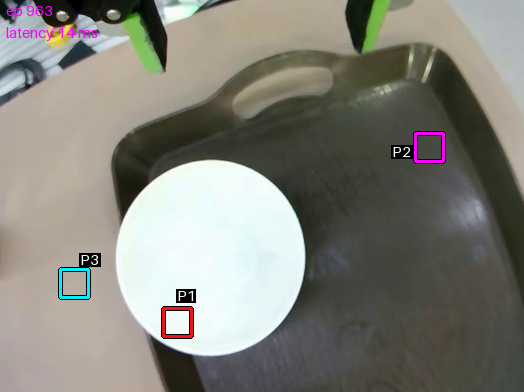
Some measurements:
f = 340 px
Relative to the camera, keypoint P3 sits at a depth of 0.249 meters.
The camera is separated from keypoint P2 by 0.243 meters.
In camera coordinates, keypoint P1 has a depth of 0.180 meters.
